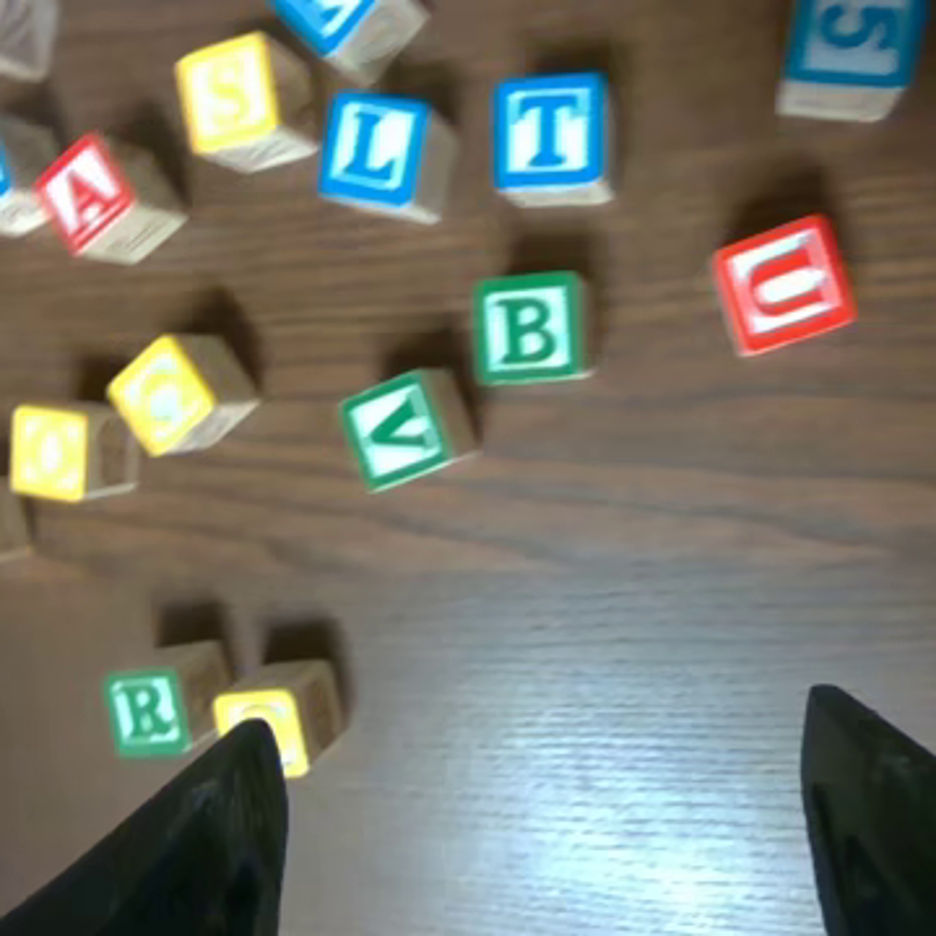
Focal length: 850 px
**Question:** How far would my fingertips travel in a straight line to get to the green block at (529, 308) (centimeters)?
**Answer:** 16.8

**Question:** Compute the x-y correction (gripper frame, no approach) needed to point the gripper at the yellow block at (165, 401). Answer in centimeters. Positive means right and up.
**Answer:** [-11.6, -2.5]

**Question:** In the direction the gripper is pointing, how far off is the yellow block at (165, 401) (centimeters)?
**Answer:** 18.6

